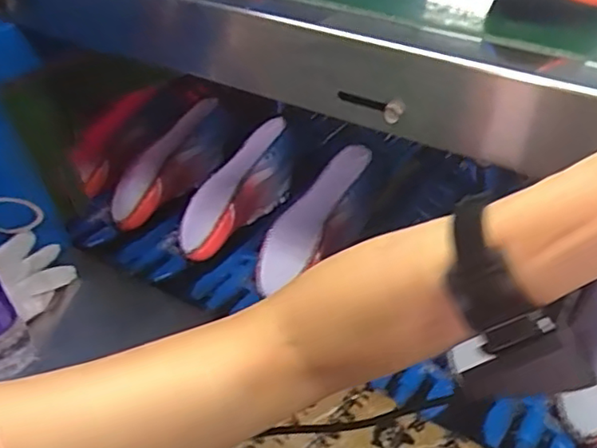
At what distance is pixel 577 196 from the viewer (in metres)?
0.28

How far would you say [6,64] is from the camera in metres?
0.77

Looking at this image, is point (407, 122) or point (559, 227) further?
point (407, 122)

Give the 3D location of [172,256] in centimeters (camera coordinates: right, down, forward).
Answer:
(-17.3, 4.5, 89.3)

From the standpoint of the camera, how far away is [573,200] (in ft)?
0.91

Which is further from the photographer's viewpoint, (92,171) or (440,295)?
(92,171)

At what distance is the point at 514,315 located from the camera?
0.31 m

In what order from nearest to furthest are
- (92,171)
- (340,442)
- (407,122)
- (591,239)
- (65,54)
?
(591,239), (407,122), (340,442), (65,54), (92,171)

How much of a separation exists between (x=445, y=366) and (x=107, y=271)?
46.2 centimetres

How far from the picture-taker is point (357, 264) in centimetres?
34.5

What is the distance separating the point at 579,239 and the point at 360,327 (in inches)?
5.03

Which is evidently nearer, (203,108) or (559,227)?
(559,227)

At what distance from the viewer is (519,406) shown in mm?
637

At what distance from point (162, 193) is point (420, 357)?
0.70 m

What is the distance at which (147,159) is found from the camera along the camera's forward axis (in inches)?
39.79

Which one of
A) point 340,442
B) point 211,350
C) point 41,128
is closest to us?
point 211,350

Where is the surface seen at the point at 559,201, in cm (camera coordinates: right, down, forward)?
(12.9, -1.1, 28.4)

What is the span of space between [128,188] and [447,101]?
0.63 metres

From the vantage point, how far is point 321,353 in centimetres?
34.4

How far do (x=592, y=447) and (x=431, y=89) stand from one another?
0.42 metres

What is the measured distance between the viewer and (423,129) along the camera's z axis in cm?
45.5

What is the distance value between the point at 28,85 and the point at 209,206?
270 mm

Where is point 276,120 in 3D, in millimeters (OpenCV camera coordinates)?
(-32, -161, 948)
